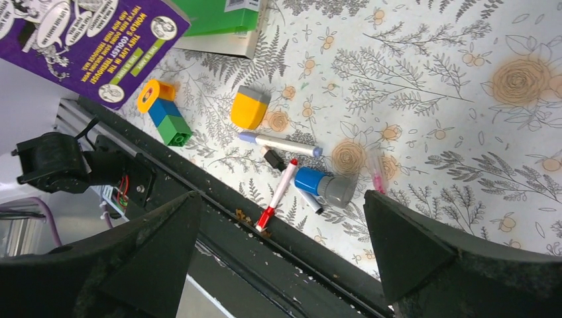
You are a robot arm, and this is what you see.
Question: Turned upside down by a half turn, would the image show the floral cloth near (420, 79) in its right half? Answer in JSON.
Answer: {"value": "no"}

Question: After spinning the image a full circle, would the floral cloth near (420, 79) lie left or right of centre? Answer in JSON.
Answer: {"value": "right"}

